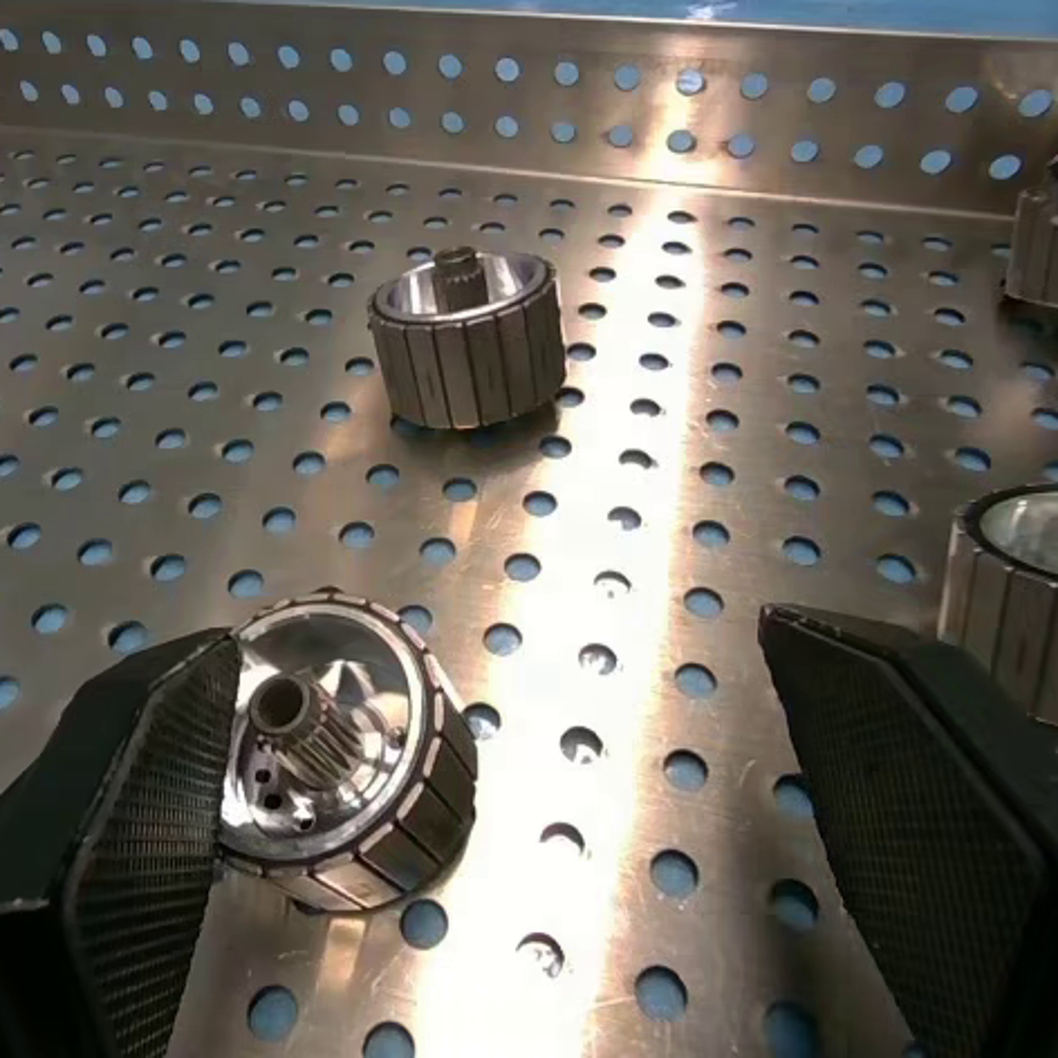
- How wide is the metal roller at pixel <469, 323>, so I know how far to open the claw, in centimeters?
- Looks like 3.6 centimeters.
